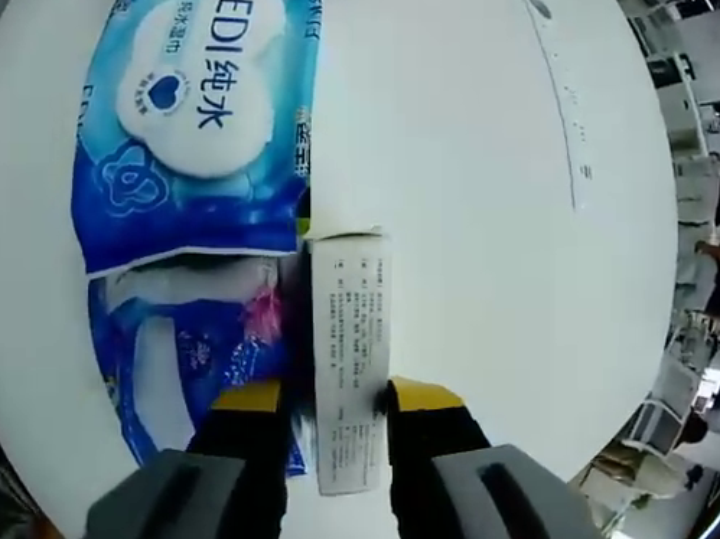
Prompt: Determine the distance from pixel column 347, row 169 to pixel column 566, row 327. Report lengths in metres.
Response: 0.250 metres.

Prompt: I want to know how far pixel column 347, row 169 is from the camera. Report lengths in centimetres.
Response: 16.0 centimetres.

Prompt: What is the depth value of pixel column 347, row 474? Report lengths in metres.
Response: 0.104 metres.

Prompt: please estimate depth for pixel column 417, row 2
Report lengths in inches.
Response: 6.3 inches.

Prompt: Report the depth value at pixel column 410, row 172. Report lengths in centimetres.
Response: 17.2 centimetres.

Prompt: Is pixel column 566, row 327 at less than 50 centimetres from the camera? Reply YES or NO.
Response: YES.

